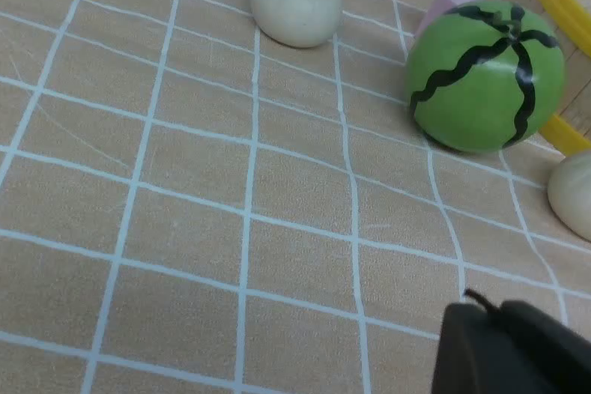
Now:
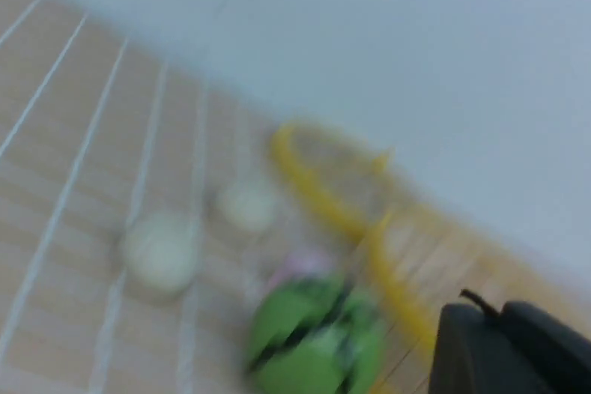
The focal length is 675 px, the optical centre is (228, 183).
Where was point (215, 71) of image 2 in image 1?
out of view
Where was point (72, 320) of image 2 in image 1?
[217, 74]
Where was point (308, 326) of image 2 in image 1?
[478, 52]
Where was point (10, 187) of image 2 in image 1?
out of view
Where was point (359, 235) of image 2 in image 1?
out of view
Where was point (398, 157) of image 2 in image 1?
out of view
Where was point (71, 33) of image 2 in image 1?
out of view
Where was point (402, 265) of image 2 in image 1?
out of view
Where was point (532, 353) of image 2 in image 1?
on the gripper
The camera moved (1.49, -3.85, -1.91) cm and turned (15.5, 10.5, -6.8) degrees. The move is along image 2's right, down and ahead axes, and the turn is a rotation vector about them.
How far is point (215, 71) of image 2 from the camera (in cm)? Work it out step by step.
Same point in image 1: out of view, so can't triangulate
Depth by eye ~ 77.4 cm
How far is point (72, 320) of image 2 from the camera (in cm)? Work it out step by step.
Same point in image 1: (217, 74)
Lens distortion: small
Without the rotation = (217, 74) rotated by (-15.5, -10.5, 6.8) degrees = (94, 250)
Shift in y = 250 - 320 = -70 px
Pixels from centre = 250 - 183 = 67 px
Depth = (focal length * move down - pixels from centre * move ahead) / shift = (675 * (-3.85) - 67 * (-1.91)) / (-70) = (-2598.75 - (-127.97)) / (-70) = -2470.78 / (-70) = 35.3 cm
